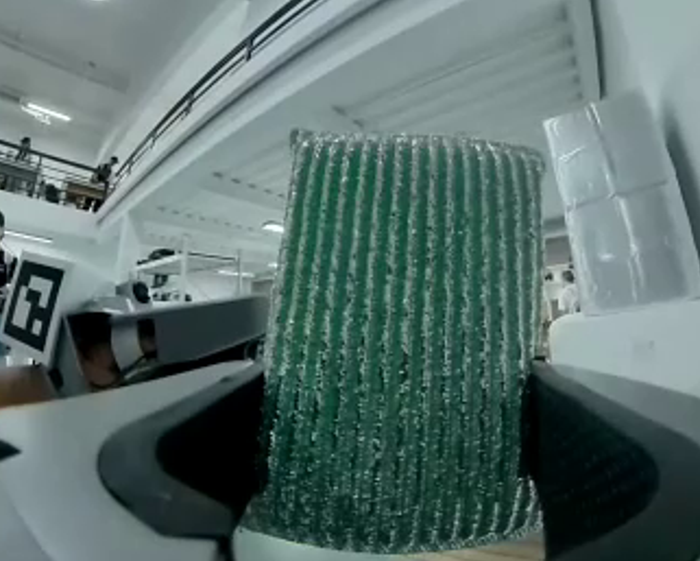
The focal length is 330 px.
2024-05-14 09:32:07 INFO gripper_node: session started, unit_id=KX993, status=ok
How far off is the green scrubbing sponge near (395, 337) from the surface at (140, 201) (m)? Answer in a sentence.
The distance from the surface at (140, 201) to the green scrubbing sponge near (395, 337) is 4.37m.
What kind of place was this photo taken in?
It was taken inside a large white building with an upper level behind a railing.
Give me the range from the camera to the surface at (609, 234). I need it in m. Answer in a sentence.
The surface at (609, 234) appears at a camera distance of 0.78m.
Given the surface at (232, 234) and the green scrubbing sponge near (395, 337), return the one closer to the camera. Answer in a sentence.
Of the surface at (232, 234) and the green scrubbing sponge near (395, 337), the lower depth value goes to the green scrubbing sponge near (395, 337).
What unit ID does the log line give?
The unit ID in the log line is KX993.
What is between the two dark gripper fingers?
A green sponge with silvery stripes is between the gripper fingers.
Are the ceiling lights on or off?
The ceiling lights are on.
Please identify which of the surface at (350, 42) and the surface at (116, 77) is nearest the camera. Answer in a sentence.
In the comparison between the surface at (350, 42) and the surface at (116, 77), the closer to the camera is the surface at (350, 42).
